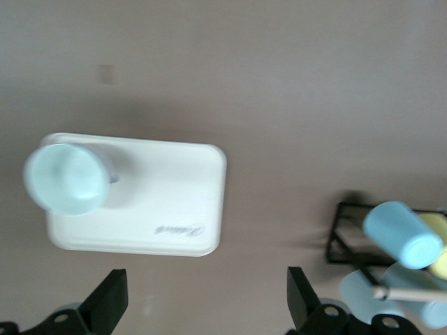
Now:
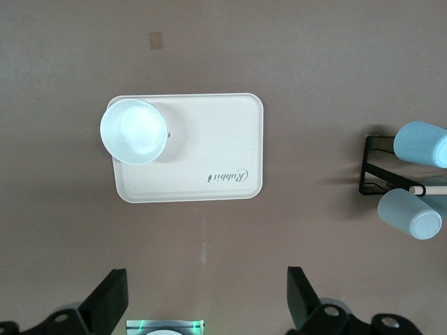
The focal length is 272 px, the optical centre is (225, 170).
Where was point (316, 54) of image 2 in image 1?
[291, 108]
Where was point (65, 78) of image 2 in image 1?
out of view
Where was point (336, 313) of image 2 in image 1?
on the gripper
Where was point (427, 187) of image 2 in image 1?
[391, 289]
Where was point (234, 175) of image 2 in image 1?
[187, 229]
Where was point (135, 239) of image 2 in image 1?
[70, 286]
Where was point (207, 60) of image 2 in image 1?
[165, 102]
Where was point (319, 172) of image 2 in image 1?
[283, 234]
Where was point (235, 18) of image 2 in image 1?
[202, 58]
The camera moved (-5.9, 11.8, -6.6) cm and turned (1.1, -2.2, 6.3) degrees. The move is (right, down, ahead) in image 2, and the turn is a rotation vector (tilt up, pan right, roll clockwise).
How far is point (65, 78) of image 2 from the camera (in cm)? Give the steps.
Match in image 1: out of view, so can't triangulate
Depth ≈ 51.1 cm
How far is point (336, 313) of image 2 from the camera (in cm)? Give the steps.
Match in image 1: it moves with the camera, so can't triangulate
Depth ≈ 10.2 cm
